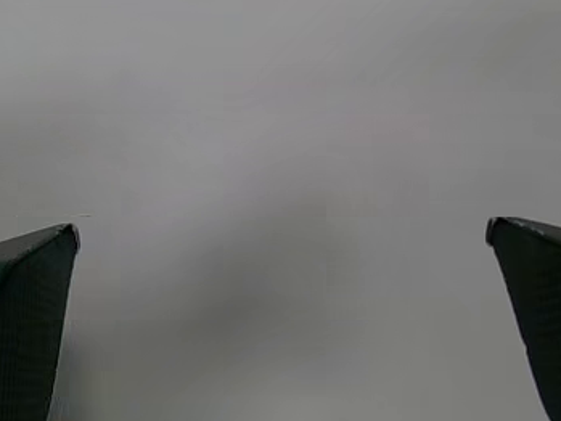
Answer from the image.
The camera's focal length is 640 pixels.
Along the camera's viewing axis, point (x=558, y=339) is 3.5in out.
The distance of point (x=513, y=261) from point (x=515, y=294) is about 0.2in.
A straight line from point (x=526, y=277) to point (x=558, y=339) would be 0.5in long.
